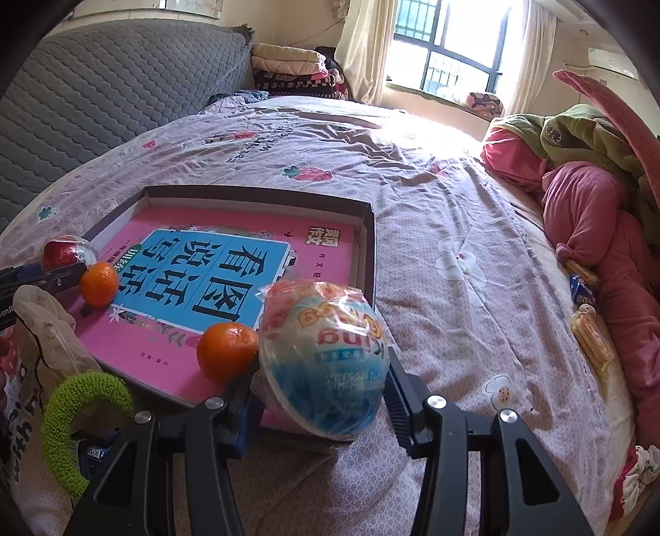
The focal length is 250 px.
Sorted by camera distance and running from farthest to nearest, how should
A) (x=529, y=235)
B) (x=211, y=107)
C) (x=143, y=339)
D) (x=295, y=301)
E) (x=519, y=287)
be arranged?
(x=211, y=107)
(x=529, y=235)
(x=519, y=287)
(x=143, y=339)
(x=295, y=301)

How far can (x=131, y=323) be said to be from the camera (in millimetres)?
148

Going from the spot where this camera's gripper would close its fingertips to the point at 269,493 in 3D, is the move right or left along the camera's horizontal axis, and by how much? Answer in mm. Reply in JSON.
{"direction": "left", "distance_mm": 30}

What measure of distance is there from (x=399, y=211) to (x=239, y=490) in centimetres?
32.8

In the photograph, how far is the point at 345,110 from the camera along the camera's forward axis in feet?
3.194

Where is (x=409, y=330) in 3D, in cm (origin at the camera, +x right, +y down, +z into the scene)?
(6.0, 3.1, 17.7)

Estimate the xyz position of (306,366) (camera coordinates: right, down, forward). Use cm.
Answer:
(-0.7, 2.5, 7.9)

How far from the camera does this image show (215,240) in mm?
227

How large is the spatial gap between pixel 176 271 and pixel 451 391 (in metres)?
0.234

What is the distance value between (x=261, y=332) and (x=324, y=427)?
42mm

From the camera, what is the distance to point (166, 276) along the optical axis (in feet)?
0.611

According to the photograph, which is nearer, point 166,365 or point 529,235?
point 166,365

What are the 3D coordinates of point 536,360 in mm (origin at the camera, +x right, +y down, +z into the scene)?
(188, 64, 163)

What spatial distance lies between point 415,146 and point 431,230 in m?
0.410

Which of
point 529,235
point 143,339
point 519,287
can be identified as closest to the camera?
point 143,339

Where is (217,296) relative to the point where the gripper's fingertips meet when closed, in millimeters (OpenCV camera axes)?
(-84, -31, 50)

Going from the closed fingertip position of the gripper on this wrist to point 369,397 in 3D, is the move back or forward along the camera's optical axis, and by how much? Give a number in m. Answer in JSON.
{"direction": "back", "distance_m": 0.047}

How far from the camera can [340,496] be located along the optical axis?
9.6 centimetres

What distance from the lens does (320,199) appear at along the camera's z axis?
0.256 metres

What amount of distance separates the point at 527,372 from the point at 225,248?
292 mm

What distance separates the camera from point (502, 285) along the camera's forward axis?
0.235 meters

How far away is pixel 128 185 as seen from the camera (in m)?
0.294

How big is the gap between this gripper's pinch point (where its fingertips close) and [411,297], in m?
0.103

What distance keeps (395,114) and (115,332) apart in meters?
1.403

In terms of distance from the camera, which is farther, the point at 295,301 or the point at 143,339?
the point at 143,339

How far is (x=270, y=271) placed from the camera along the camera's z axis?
20.4 cm

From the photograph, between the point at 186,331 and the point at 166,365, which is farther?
the point at 186,331
